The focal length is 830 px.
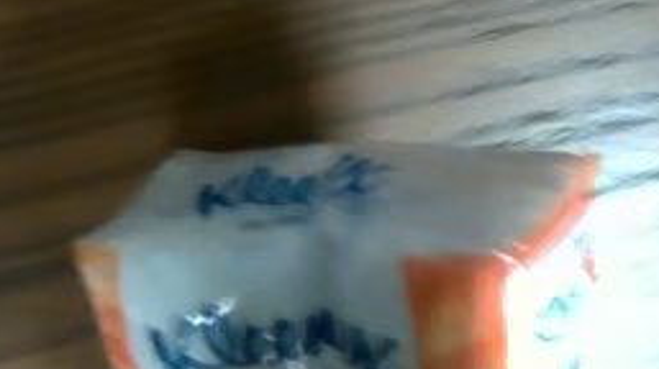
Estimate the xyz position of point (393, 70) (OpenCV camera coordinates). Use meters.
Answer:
(0.009, -0.015, 0.108)

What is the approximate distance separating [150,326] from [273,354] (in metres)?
0.015

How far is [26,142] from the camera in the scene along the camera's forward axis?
0.328 feet

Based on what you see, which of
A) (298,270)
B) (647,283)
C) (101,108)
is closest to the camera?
(298,270)

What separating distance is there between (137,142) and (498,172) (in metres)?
0.045

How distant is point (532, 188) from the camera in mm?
82

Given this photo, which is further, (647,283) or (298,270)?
(647,283)

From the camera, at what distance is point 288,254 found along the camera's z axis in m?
0.081

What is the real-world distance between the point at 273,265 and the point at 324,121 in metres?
0.032

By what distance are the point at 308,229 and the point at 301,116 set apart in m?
0.029

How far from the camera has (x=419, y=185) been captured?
8.4cm

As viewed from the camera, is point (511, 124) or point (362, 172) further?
point (511, 124)

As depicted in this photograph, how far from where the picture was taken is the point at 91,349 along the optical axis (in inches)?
4.37

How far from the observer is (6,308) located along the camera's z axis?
0.349 feet

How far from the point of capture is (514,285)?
0.074 metres

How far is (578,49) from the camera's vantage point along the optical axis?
11.4 centimetres

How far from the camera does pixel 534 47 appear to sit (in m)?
0.112

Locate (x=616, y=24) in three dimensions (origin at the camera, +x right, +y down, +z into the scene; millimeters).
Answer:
(40, -23, 114)

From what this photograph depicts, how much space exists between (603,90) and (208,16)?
0.057m

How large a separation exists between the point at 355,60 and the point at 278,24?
11 mm

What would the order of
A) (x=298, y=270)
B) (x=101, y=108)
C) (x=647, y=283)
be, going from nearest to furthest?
(x=298, y=270), (x=101, y=108), (x=647, y=283)

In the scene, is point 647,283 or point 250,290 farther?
point 647,283

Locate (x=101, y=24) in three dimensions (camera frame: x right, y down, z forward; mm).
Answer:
(-26, -18, 97)
